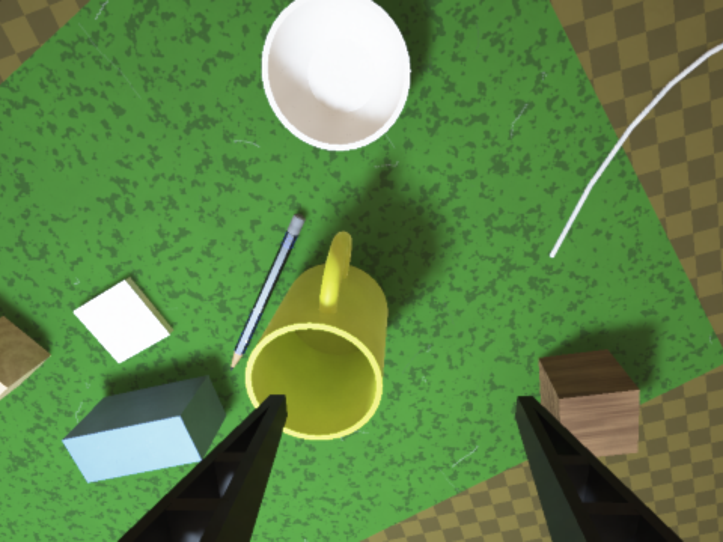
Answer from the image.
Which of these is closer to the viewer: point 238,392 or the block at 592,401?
The block at 592,401
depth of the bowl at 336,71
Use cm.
Approximately 28.3 centimetres
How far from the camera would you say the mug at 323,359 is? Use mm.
Approximately 345 millimetres
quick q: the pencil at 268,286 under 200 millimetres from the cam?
Nope
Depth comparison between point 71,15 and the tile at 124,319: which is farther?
The tile at 124,319
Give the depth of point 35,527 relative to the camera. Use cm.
Approximately 44.6 centimetres
